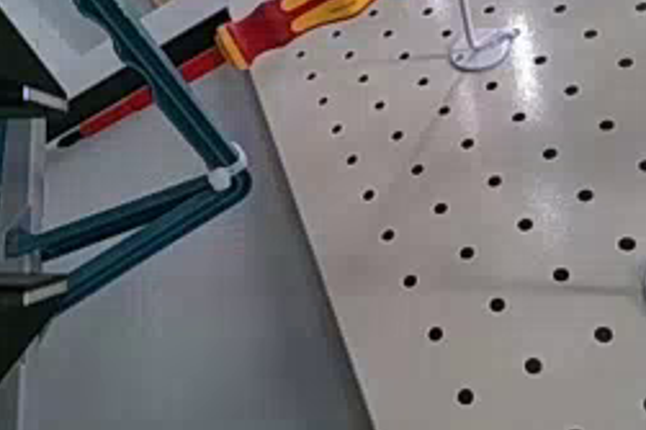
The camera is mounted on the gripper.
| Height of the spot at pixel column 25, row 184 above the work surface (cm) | 9 |
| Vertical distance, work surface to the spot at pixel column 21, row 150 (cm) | 9 |
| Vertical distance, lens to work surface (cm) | 23 |
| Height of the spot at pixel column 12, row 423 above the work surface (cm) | 8 |
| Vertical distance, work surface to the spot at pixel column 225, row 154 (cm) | 10 |
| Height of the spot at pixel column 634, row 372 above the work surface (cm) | 0 |
